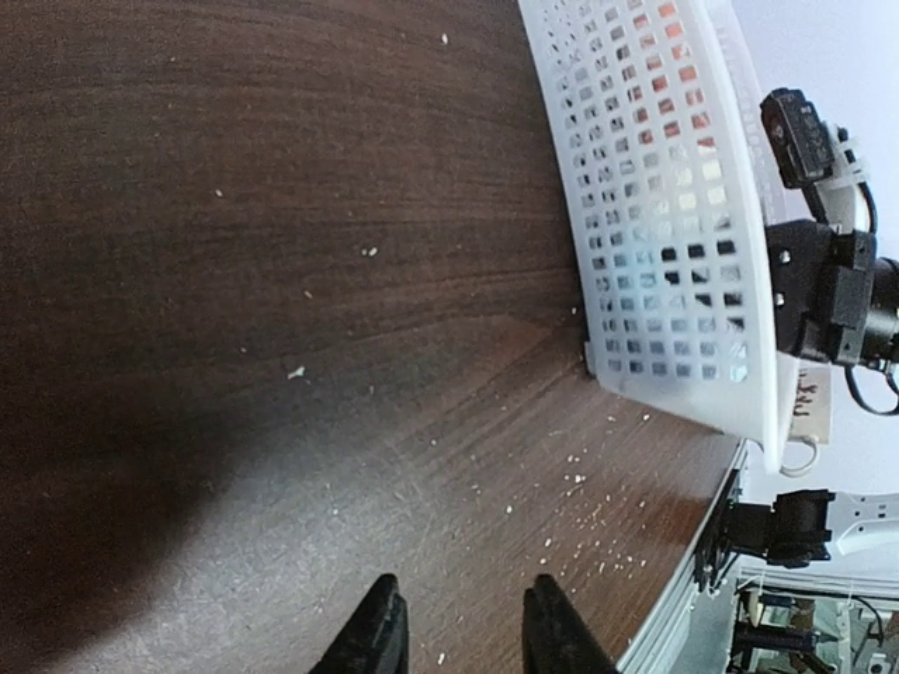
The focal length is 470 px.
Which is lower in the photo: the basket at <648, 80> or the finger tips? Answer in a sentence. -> The finger tips are lower in the photo.
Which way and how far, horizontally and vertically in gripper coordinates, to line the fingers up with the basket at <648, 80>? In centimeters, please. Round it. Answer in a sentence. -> To line the gripper up with the basket at <648, 80> in its own frame, it should move 8 centimeters to the right and 12 centimeters up.
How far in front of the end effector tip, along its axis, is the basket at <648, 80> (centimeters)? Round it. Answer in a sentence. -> For the fingertips to be even with the basket at <648, 80>, the arm must advance 14 centimeters.
